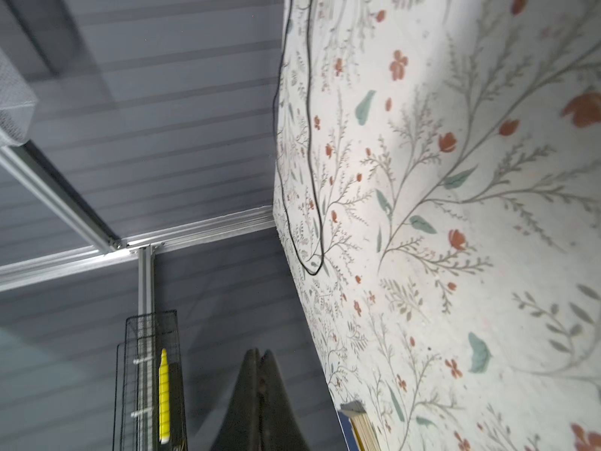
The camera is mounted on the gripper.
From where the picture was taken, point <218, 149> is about 52.0 cm away.
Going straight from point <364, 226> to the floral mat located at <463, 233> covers 10.5 cm.
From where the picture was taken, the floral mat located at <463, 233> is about 16.0 cm away.
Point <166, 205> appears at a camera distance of 59.3 cm.
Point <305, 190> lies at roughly 40.4 cm from the camera.
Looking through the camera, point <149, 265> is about 62.0 cm away.
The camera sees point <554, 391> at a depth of 13.6 cm.
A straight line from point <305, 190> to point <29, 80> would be 42.5 cm long.
